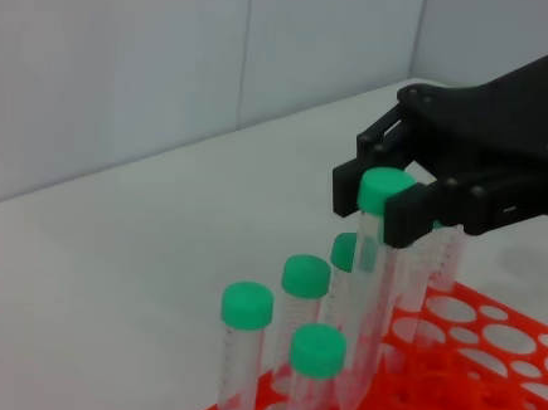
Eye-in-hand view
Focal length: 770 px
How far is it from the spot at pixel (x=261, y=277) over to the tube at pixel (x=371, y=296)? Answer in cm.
about 23.4 cm
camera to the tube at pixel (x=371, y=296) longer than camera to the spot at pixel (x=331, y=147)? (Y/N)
N
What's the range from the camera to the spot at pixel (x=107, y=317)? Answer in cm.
about 48.0 cm
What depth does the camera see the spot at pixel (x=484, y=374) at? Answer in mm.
about 401 mm
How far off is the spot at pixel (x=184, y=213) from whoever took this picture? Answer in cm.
about 62.2 cm
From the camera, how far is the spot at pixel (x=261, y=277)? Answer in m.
about 0.551 m
